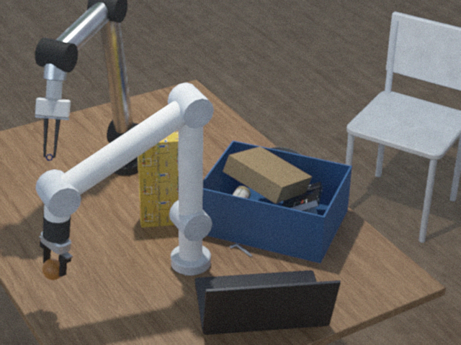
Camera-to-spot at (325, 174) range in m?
3.30 metres
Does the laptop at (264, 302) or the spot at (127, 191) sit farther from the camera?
the spot at (127, 191)
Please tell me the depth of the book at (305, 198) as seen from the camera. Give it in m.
3.18 metres
